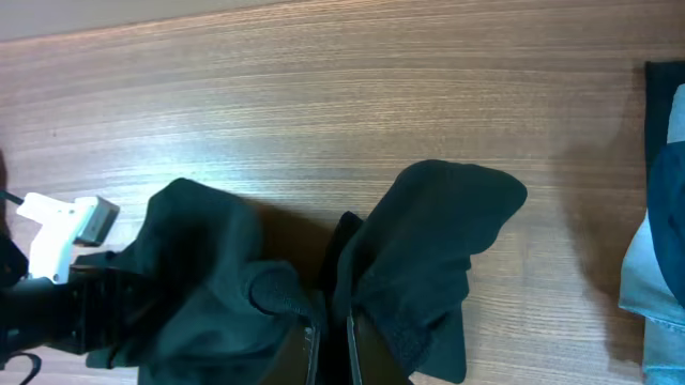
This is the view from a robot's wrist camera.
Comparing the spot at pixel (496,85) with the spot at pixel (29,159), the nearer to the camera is the spot at pixel (496,85).
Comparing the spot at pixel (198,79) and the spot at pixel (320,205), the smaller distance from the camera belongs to the spot at pixel (320,205).
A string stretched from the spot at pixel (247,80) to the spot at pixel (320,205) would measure 7.3 in.
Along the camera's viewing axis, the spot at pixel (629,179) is 12.9 in out.
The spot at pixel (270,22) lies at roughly 17.3 in from the camera.
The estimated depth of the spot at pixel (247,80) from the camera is 17.0 in.
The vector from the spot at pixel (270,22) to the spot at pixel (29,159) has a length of 15.3 in.
